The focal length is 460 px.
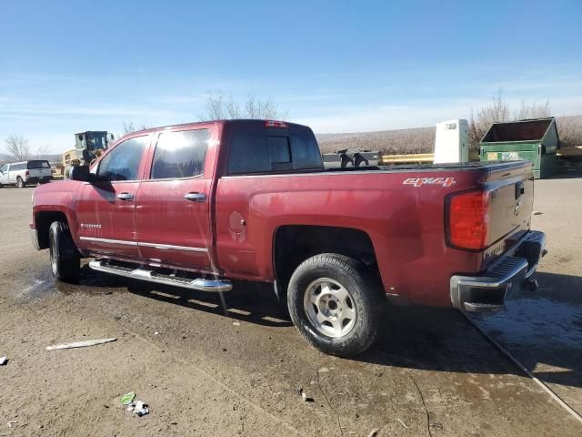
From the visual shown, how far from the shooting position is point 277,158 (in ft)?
16.5

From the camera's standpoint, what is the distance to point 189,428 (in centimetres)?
284

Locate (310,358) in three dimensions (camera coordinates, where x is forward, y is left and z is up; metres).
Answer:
(3.75, -0.16, -1.15)

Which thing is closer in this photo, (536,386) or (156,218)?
(536,386)

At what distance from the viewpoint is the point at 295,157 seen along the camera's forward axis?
531 centimetres

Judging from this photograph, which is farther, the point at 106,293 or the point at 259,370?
the point at 106,293

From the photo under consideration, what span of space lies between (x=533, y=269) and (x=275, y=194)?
232cm

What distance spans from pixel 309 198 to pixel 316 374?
1358 mm

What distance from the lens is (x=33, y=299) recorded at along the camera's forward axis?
18.5 ft

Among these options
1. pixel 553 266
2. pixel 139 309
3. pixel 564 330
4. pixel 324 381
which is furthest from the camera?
pixel 553 266

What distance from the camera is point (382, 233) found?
3.31 metres

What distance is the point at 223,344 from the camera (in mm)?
4090

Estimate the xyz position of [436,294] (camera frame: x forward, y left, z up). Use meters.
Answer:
(3.22, -1.02, -0.54)

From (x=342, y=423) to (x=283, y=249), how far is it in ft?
5.36

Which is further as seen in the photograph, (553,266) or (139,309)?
(553,266)

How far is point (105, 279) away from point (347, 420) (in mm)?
4732

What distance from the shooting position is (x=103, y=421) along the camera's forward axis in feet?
9.67

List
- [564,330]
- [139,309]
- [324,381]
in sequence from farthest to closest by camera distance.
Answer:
[139,309], [564,330], [324,381]

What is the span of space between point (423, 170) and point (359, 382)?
160 centimetres

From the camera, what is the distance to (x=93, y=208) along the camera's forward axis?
5.54m

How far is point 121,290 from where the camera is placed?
231 inches

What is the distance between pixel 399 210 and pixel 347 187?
44 cm

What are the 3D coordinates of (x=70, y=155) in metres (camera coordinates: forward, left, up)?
(33.75, 16.32, 4.68)
